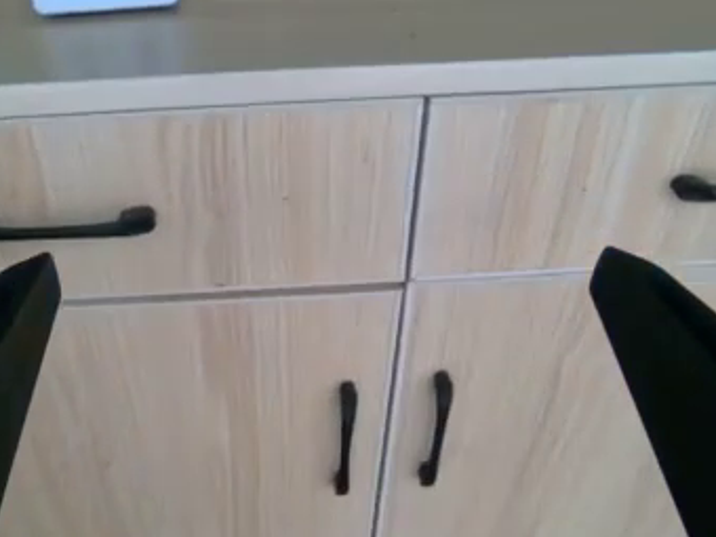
Could you estimate how far the spot at 203,401 is from the camera?
A. 288 millimeters B. 1048 millimeters C. 151 millimeters D. 549 millimeters
D
Ranking the spot at 150,491 and the spot at 405,215 by distance from the camera, which comes out farther?
A. the spot at 405,215 B. the spot at 150,491
B
Is the spot at 624,519 nearer the camera than the spot at 184,483 is?
A. Yes B. No
B
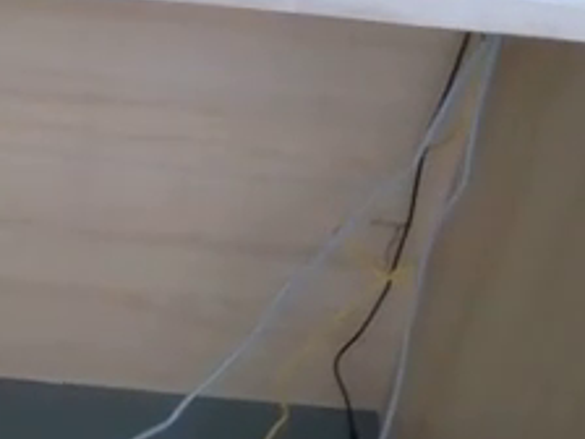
Could you estimate how far the spot at 137,24 is from the camera?
A. 1355 millimeters B. 829 millimeters
B
Ranking the spot at 583,273 and the spot at 158,260 by distance from the camera, which comes out farther?
A. the spot at 158,260 B. the spot at 583,273
A
Is the spot at 293,288 nearer the camera than the spot at 492,139 is?
A. No B. Yes
A
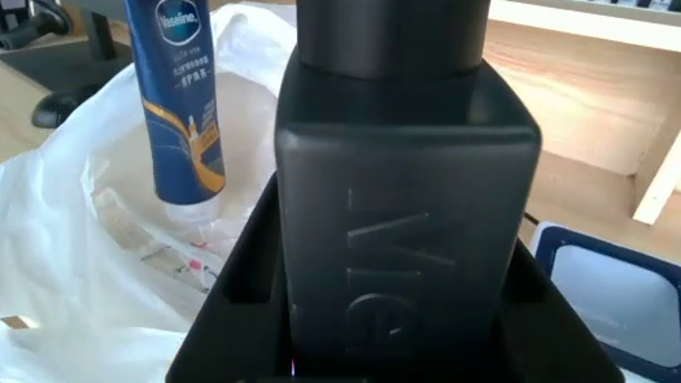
Could you estimate how far the spot at 551,114 is from the camera?
A. 168 millimeters B. 876 millimeters C. 291 millimeters D. 505 millimeters
D
Ranking the spot at 209,159 and the spot at 311,281 by distance from the camera, which comes out farther?
A. the spot at 311,281 B. the spot at 209,159
B
Is the spot at 439,37 nearer the camera than the spot at 274,278 is?
A. Yes B. No
A
